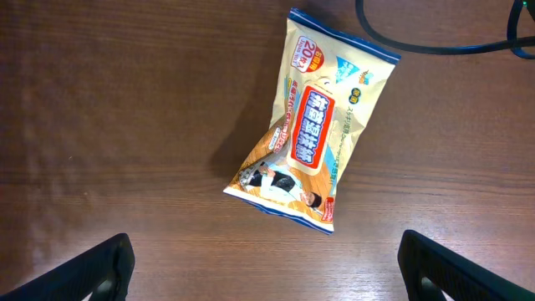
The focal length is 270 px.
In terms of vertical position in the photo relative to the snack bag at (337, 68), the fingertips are further down.
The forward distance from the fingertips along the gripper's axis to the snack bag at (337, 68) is 0.242 metres.
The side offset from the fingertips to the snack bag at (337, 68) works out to 0.076 metres right.
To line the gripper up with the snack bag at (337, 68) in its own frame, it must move 0.022 metres up.
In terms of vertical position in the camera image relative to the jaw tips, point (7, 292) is further down.
